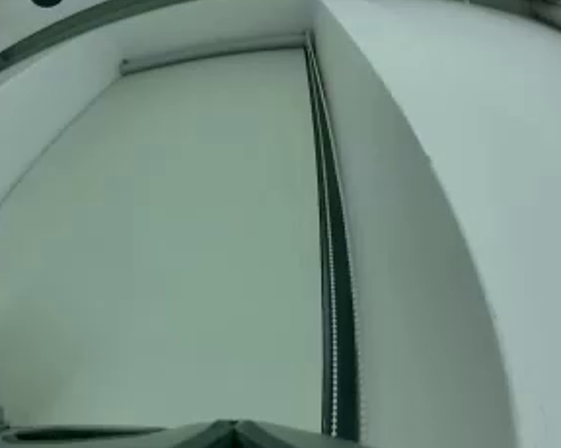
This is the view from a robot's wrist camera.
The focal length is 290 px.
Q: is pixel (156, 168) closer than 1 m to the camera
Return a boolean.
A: True
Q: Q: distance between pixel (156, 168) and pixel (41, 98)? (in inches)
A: I get 20.0 in.
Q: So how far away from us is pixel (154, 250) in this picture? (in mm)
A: 423 mm, roughly.
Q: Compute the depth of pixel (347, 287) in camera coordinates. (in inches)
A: The camera is 13.5 in from pixel (347, 287).
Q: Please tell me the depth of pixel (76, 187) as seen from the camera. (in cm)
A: Approximately 54.6 cm.
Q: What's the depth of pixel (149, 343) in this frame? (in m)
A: 0.324 m, roughly.
